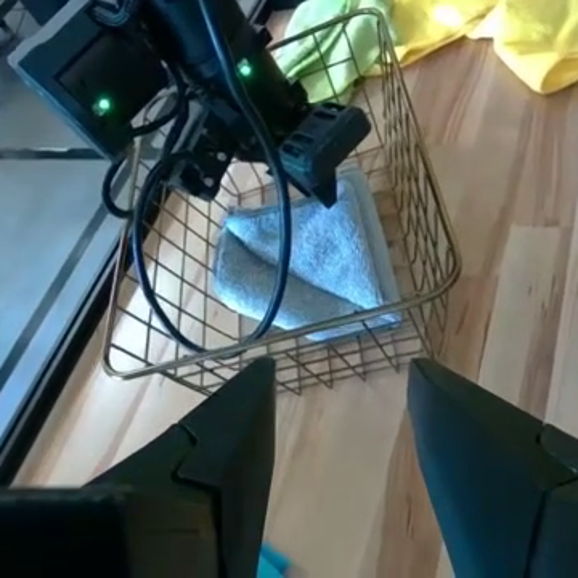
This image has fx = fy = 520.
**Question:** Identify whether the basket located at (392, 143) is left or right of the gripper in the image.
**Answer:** right

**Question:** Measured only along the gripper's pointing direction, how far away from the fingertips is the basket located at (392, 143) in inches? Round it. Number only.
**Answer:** 17

